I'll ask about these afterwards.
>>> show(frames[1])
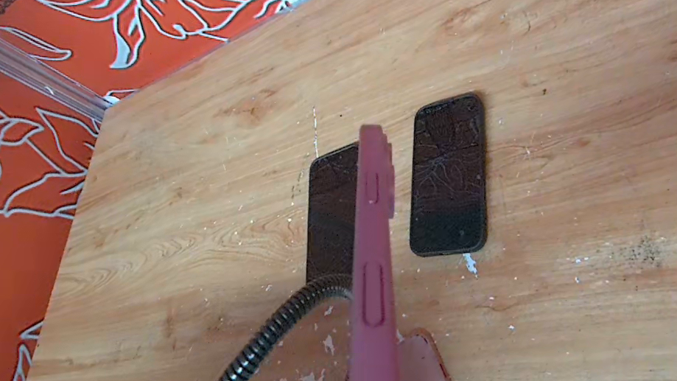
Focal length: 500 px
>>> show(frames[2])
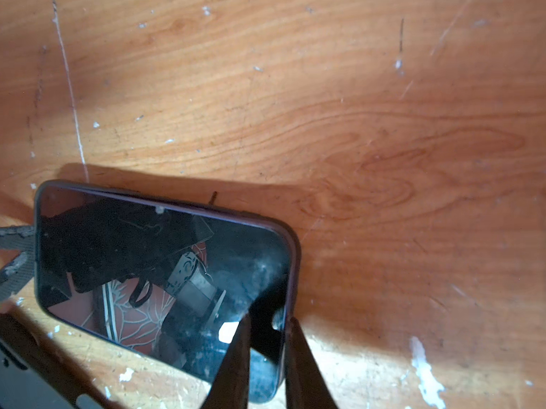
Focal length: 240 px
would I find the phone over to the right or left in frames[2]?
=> left
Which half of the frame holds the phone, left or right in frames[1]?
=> right
